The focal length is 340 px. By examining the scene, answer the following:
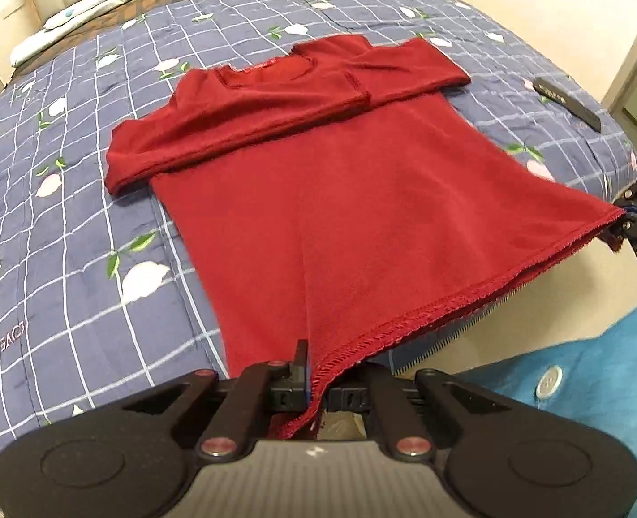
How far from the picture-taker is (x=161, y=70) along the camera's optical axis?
50.8 centimetres

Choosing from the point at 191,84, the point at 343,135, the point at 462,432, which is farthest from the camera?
the point at 191,84

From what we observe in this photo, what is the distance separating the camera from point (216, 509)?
0.133 feet

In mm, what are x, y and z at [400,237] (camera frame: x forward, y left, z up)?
(278, -70, 18)

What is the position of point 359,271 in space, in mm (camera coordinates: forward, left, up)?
(260, -32, -10)

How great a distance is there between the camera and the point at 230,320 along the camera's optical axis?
26.9 centimetres

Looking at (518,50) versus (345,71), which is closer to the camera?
(345,71)

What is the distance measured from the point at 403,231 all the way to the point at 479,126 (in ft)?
0.908

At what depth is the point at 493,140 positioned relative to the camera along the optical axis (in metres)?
0.405

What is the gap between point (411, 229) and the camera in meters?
0.282

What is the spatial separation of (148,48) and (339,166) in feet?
1.868

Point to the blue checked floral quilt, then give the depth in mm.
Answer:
(67, 250), 318 mm

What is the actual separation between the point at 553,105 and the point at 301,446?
71.4 centimetres

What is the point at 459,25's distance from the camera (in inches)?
24.55

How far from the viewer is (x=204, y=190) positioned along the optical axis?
345 mm

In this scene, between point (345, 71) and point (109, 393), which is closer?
point (109, 393)

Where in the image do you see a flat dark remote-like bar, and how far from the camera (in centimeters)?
[567, 105], 47.6 centimeters

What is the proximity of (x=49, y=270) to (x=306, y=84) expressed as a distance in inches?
16.54

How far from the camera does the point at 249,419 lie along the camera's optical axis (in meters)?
0.068
